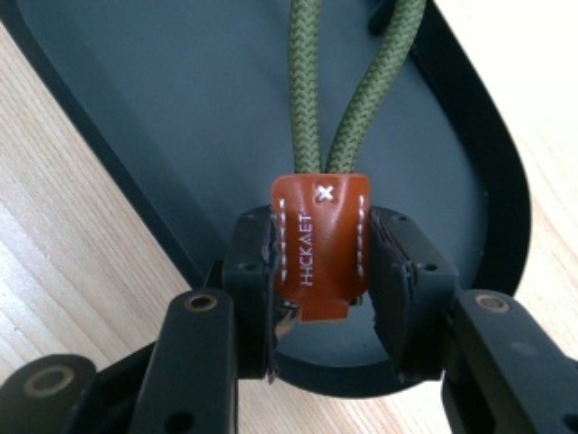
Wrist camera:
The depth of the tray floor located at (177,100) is seven inches.
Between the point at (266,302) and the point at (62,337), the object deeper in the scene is the point at (62,337).
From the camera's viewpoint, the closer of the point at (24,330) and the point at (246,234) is the point at (246,234).
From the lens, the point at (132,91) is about seven inches away.
